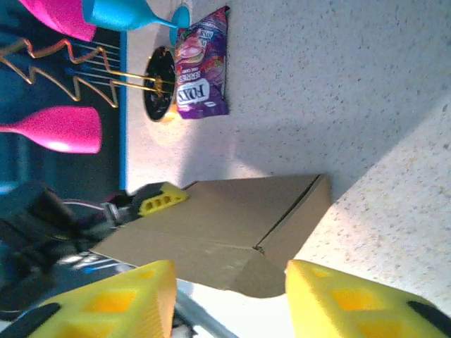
When the cardboard at column 232, row 237 is moved to the purple snack packet, is the motion up or down in the image?
Answer:
up
hey, quick one: if someone slid the purple snack packet over to the cardboard at column 232, row 237, would it be getting closer to the camera or farther from it?
Answer:
closer
